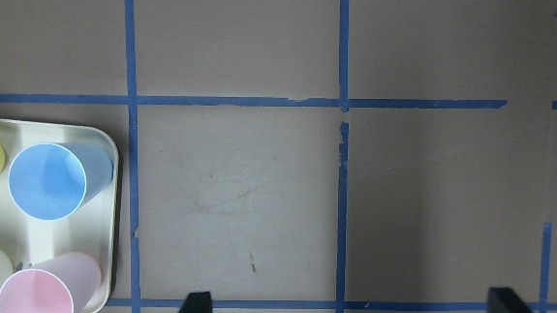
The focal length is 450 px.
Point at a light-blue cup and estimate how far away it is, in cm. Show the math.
Pixel: (54, 177)
Edges: (60, 143), (60, 218)
Size in pixels = 218 − 143 = 75 px
True size ≈ 8.1 cm
Distance = focal length × true size / size in pixels = 450 × 8.1 / 75 = 48.6 cm
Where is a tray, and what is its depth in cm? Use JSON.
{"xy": [31, 240], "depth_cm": 52.3}
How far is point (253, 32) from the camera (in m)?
0.503
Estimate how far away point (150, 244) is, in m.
0.525
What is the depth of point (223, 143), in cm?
51.4
